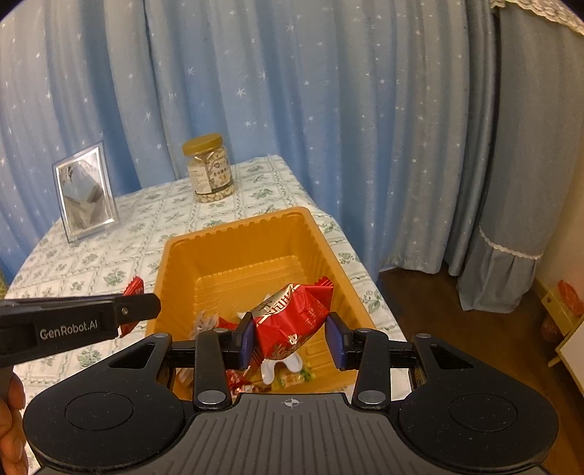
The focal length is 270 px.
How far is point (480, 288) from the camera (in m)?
1.035
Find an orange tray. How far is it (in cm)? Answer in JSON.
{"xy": [223, 269], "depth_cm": 39.8}
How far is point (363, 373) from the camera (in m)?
0.068
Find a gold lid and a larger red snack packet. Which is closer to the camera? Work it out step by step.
Gold lid: pixel (207, 142), depth ~ 52.8 cm
Larger red snack packet: pixel (287, 319), depth ~ 13.1 cm
Depths: 13.1 < 52.8
Closer to the camera: larger red snack packet
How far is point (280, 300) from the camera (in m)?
0.138
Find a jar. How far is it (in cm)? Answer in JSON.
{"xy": [210, 170], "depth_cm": 55.2}
